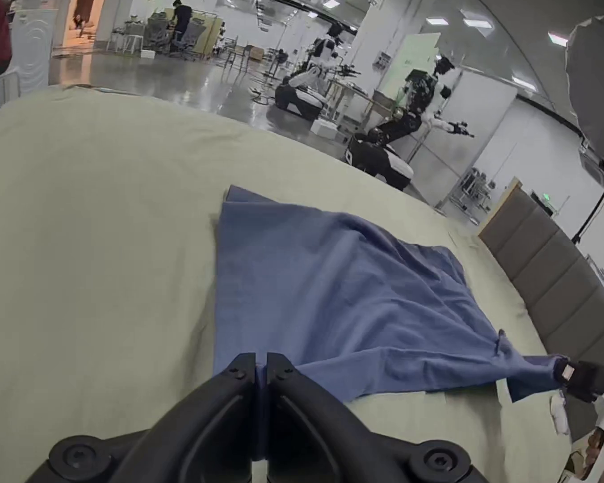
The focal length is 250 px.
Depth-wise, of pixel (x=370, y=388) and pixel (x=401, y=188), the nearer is pixel (x=370, y=388).
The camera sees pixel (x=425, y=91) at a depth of 201 centimetres.
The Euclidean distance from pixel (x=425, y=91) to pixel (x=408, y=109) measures 26 centimetres.
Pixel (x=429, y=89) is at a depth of 196 centimetres.
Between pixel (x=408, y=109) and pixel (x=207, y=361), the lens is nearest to pixel (x=207, y=361).
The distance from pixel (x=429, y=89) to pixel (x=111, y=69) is 430 centimetres.
